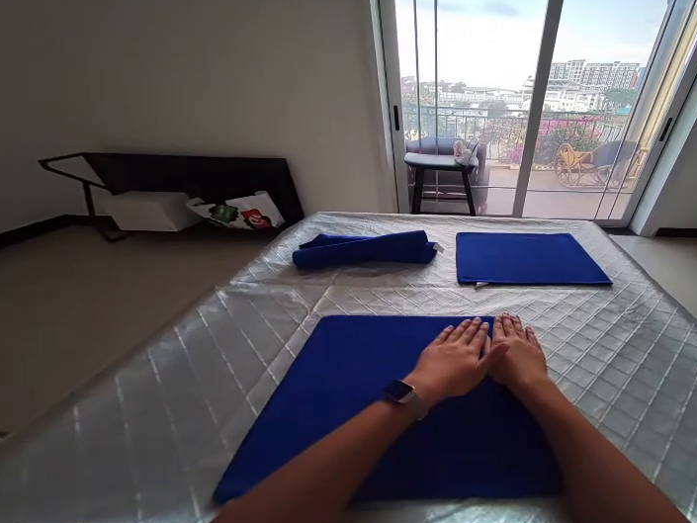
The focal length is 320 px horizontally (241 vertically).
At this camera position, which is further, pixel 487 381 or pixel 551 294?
pixel 551 294

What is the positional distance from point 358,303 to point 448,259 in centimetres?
25.0

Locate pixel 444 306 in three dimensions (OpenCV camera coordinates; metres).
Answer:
(0.169, 0.114, 0.586)

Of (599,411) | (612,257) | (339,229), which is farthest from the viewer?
(339,229)

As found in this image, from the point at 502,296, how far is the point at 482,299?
1.67 inches

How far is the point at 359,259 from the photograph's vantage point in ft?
2.583

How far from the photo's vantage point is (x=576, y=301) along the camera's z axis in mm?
530

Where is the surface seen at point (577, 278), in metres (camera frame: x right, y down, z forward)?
(0.482, 0.059, 0.592)

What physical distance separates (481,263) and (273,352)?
1.446 ft

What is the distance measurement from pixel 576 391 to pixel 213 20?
105.35 inches

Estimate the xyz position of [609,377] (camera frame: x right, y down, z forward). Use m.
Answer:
(0.357, 0.227, 0.382)

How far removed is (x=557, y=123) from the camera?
4.031 meters

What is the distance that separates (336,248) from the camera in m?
0.785

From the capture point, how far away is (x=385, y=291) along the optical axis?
0.668m

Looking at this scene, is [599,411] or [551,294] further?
[551,294]

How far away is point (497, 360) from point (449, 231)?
0.548 meters

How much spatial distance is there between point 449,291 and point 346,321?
19.9cm

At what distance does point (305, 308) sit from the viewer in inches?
26.39

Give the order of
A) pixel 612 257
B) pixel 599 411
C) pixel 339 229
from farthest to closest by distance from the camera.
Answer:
pixel 339 229
pixel 612 257
pixel 599 411

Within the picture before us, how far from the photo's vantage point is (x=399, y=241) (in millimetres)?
747

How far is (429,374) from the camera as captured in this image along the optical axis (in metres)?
0.403

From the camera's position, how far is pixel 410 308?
60.6cm
